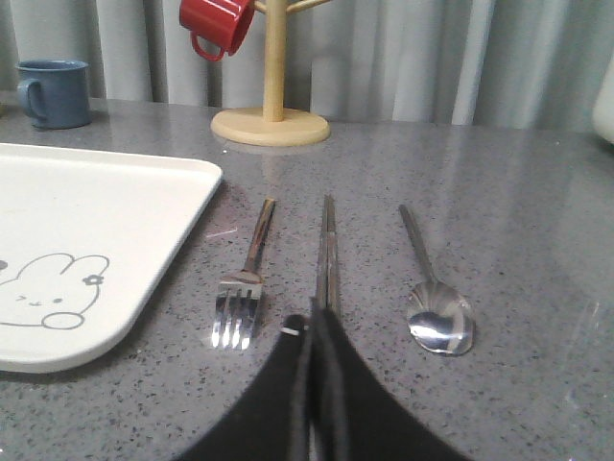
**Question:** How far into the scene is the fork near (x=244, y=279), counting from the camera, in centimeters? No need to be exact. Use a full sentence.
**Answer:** The fork near (x=244, y=279) is at a depth of 27 cm.

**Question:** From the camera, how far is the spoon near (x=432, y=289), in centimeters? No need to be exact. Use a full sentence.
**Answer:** In this image, the depth of the spoon near (x=432, y=289) is roughly 29 cm.

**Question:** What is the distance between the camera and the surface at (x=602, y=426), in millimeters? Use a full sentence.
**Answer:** Looking through the camera, the surface at (x=602, y=426) is about 204 mm away.

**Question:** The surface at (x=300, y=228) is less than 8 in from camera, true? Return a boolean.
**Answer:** False

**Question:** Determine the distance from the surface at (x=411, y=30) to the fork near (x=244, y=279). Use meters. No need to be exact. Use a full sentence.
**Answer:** Going straight from the surface at (x=411, y=30) to the fork near (x=244, y=279) covers 0.50 m.

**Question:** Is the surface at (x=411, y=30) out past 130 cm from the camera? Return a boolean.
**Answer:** False

